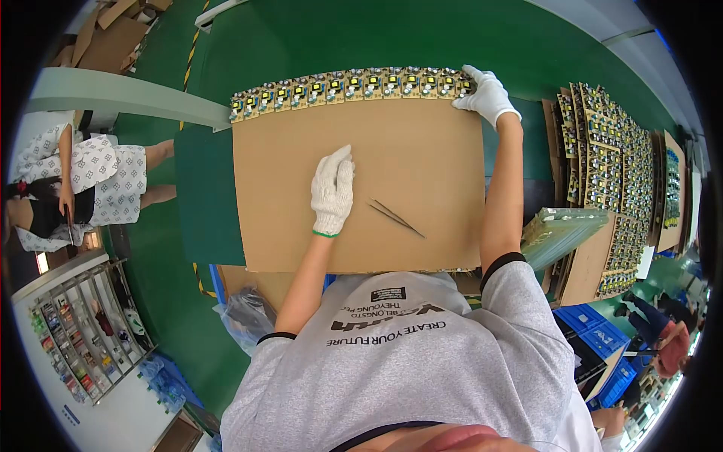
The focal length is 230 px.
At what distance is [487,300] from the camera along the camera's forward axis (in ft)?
0.87

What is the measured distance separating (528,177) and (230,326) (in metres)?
1.10

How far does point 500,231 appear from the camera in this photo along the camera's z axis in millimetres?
296

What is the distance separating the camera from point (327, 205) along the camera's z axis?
360 mm

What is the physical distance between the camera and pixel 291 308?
0.33m

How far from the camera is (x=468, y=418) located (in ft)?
0.41

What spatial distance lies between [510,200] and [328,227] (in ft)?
0.95

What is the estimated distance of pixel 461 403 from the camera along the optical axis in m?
0.14

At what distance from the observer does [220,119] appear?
37.2 cm

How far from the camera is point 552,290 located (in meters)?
0.42

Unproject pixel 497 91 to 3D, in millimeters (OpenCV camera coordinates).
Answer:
(221, -220, 280)

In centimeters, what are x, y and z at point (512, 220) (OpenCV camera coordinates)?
(22.5, -1.1, 29.3)

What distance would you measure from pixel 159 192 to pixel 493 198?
1.18 meters

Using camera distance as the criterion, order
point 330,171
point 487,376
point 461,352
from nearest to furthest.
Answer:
point 487,376, point 461,352, point 330,171

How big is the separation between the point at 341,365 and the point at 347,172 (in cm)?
26.5

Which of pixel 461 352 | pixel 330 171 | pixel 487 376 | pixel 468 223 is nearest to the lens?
pixel 487 376

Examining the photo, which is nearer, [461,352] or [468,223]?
[461,352]

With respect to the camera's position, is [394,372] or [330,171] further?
[330,171]

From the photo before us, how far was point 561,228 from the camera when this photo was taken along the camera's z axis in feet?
0.80

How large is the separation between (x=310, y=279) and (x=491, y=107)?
0.40 meters

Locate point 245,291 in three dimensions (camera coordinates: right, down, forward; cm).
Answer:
(-41.4, 22.6, 73.5)

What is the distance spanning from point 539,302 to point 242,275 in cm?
88.6
